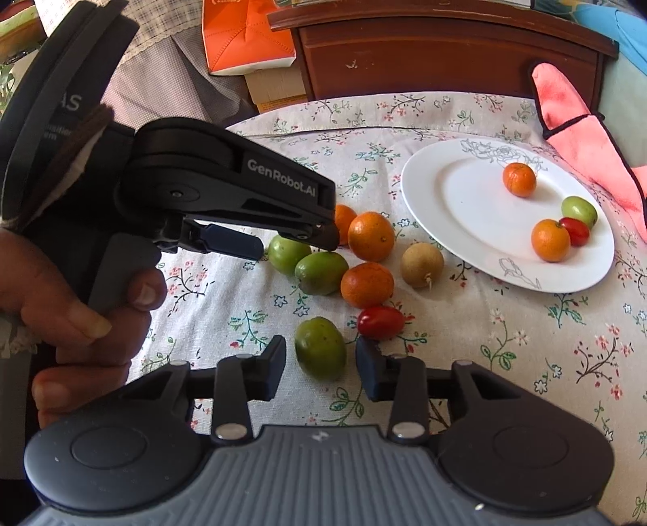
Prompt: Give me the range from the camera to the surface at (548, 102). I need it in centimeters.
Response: 25.9 cm

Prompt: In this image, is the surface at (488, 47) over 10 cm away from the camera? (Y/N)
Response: Y

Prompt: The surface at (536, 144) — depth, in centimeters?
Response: 29.1 cm

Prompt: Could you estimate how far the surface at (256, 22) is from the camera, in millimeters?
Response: 372 mm

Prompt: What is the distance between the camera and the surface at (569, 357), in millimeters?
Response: 133 mm

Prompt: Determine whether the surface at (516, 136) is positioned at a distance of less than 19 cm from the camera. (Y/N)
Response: N

